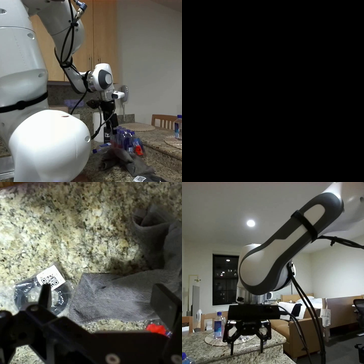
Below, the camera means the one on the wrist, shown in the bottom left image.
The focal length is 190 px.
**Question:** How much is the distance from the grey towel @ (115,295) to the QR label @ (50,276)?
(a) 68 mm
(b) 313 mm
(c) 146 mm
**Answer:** c

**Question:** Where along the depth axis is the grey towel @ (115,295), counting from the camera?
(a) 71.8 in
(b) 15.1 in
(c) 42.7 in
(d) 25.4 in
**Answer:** b

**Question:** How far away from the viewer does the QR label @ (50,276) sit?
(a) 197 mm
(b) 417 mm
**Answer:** b

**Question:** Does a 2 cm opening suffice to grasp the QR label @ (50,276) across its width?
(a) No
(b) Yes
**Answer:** a

